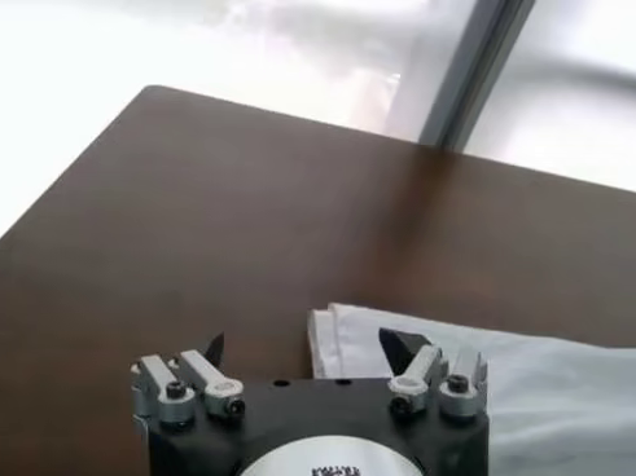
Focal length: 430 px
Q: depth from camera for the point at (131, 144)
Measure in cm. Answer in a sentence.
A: Along the camera's viewing axis, the point at (131, 144) is 47.9 centimeters out.
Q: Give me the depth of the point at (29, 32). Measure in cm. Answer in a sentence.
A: Looking through the camera, the point at (29, 32) is about 73.5 centimeters away.
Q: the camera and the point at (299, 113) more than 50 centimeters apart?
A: yes
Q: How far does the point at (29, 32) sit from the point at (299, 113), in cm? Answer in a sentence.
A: Taking depth into account, the point at (299, 113) and the point at (29, 32) are 51.8 centimeters apart.
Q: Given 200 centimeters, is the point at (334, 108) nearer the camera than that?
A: yes
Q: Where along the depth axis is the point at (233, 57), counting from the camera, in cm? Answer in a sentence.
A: From the lens, the point at (233, 57) is about 78.2 centimeters away.
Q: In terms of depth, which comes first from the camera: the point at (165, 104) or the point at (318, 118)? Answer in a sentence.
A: Between the point at (318, 118) and the point at (165, 104), the nearer to the camera turns out to be the point at (165, 104).
